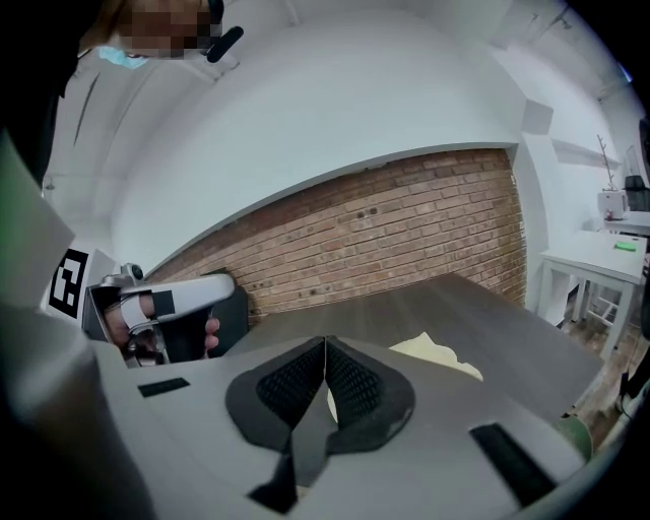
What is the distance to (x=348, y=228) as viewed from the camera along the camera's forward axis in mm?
791

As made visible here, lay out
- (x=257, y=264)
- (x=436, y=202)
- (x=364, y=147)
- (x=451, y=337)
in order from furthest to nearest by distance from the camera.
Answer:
(x=257, y=264), (x=436, y=202), (x=364, y=147), (x=451, y=337)

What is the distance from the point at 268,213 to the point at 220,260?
20.91 inches

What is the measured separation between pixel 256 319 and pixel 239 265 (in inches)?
16.01

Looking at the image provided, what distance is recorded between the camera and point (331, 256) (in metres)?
0.835

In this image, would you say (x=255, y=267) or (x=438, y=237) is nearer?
(x=438, y=237)

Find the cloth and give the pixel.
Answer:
(436, 353)

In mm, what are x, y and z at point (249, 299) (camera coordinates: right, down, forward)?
(-533, 265, 1004)

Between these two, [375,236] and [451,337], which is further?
[375,236]

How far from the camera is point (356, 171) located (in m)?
0.728

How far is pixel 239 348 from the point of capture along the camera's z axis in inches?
23.65

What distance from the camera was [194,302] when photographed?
106mm

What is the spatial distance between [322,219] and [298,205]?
0.164 metres

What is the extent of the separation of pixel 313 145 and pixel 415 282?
34.61 inches

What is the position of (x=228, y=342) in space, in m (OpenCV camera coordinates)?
(-0.653, 0.549, 0.864)

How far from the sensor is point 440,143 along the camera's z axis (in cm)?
50.1

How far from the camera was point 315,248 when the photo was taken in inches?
33.33

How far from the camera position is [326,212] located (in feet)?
2.625
